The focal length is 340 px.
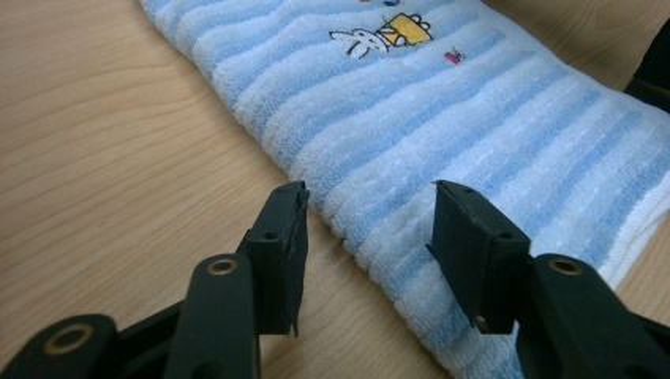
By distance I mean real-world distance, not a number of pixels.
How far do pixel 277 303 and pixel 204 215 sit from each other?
62 millimetres

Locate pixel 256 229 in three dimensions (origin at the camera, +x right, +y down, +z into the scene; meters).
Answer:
(-0.017, 0.009, 0.074)

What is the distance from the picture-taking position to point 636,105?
15.6 cm

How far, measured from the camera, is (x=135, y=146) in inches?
5.30

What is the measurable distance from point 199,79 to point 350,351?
0.430 feet

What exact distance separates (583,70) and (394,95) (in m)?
0.13

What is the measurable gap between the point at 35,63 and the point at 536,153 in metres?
0.22

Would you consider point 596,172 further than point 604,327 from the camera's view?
Yes

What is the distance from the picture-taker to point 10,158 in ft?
0.41

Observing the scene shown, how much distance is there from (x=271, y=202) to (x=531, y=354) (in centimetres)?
6.4

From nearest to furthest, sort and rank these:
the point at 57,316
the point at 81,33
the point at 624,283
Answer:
the point at 57,316, the point at 624,283, the point at 81,33

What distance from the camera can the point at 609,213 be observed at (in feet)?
0.42

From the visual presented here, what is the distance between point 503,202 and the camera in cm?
11.8

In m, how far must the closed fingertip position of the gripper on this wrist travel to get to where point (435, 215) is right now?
0.03

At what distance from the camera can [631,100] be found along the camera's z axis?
15.8cm

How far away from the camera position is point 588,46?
0.20 m

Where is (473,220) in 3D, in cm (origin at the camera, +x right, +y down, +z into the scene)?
(3.1, 0.7, 7.6)

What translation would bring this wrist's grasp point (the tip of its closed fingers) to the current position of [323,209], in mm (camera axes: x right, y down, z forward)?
(-14, -1, 7)

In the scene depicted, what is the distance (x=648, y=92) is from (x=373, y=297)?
17.6 centimetres

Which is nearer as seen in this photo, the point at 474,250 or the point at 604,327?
the point at 604,327

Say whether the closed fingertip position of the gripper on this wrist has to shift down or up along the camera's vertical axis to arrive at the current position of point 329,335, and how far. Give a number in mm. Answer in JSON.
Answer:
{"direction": "down", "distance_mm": 38}

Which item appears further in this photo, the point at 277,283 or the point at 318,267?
the point at 318,267

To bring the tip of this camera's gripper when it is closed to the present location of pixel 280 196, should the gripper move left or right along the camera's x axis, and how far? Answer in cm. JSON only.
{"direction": "left", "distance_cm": 2.4}

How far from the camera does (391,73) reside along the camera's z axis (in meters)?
0.15

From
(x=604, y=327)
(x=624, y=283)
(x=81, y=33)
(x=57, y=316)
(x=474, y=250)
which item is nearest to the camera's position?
(x=604, y=327)

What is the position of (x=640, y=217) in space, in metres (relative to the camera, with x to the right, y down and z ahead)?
(0.116, 0.010, 0.130)

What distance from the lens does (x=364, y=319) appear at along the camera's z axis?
109mm
